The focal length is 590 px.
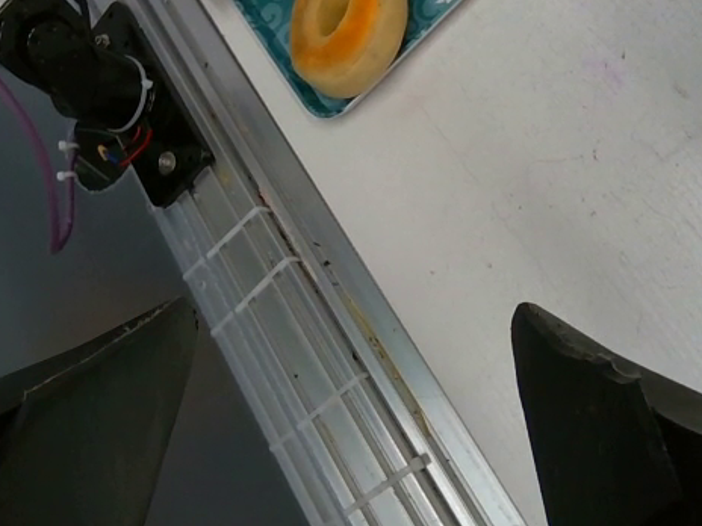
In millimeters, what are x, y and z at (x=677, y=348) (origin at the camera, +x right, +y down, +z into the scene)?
(170, 45, 301)

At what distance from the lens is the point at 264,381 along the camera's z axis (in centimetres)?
44.2

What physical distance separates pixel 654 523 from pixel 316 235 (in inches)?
14.53

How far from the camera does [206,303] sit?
18.70 inches

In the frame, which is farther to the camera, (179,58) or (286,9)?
(179,58)

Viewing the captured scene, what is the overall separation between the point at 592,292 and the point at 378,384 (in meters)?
0.153

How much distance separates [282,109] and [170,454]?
289 mm

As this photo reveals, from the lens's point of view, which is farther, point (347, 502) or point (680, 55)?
point (347, 502)

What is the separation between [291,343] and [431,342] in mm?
113

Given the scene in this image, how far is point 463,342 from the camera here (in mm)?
362

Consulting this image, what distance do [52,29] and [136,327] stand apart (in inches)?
14.42

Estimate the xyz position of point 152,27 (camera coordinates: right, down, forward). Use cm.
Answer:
(-17.8, -21.0, 52.9)

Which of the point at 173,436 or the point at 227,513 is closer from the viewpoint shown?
the point at 227,513

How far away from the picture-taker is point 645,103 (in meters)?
0.313

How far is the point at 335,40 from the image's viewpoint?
0.361 m

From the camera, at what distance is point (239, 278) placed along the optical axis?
46.1cm

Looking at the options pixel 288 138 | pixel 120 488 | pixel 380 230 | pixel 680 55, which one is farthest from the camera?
pixel 288 138

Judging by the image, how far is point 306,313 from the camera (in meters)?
0.430

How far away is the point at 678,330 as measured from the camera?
301mm

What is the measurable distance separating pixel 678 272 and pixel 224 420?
1.087 feet

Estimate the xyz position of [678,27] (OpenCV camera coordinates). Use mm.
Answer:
(177, -127, 306)

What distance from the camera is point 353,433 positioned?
1.322 ft

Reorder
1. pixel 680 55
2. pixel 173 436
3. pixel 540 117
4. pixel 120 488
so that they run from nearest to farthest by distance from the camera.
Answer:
pixel 120 488, pixel 680 55, pixel 540 117, pixel 173 436
